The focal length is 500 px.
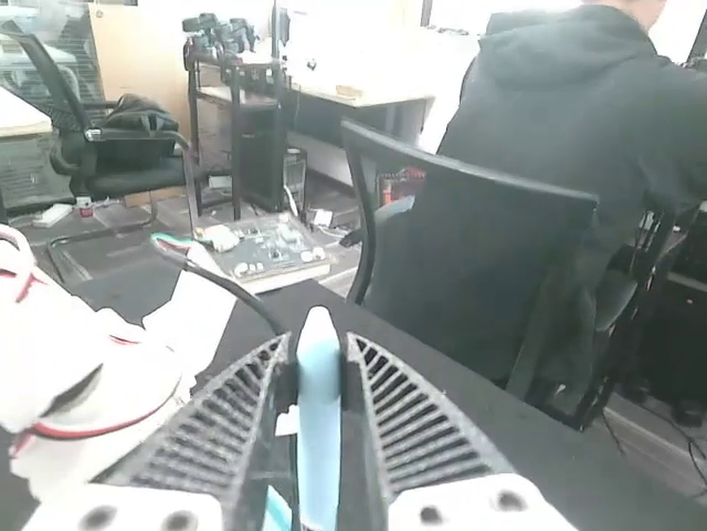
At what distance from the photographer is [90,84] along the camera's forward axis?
2329mm

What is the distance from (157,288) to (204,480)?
0.673 m

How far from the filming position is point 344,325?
619 millimetres

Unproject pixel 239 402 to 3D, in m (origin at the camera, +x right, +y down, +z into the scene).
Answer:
(-0.021, 0.028, 0.098)

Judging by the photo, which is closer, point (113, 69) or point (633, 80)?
point (633, 80)

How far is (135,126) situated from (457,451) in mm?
1977

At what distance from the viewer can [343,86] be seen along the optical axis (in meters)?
2.159

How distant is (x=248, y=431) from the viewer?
0.091 meters

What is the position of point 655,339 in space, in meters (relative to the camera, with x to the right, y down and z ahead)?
(0.831, 0.211, 1.351)

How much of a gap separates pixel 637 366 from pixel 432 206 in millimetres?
1006

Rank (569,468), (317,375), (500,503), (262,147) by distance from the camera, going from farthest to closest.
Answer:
(262,147), (569,468), (317,375), (500,503)

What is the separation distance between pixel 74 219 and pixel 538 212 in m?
2.198

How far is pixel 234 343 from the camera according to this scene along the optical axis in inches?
22.75

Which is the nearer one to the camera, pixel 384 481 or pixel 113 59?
pixel 384 481

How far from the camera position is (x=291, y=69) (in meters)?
2.389

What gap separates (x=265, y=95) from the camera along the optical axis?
2.384 m

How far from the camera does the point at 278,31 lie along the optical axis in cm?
234.1
